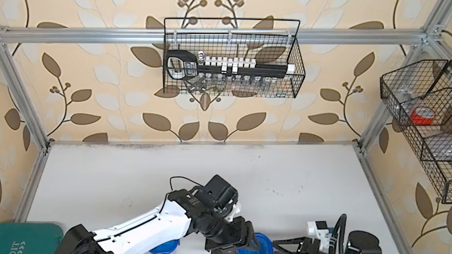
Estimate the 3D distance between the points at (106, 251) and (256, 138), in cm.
88.0
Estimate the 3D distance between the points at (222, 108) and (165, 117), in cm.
20.1
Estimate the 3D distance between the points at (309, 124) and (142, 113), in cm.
59.0
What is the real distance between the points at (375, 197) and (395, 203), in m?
0.070
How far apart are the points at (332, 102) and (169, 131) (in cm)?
56.1
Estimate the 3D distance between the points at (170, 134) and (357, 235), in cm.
72.8
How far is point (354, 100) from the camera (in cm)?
111.0
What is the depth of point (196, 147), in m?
1.229
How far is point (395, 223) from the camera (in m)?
1.067
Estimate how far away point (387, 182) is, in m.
1.157
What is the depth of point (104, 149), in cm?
122.1
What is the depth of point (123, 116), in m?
1.175
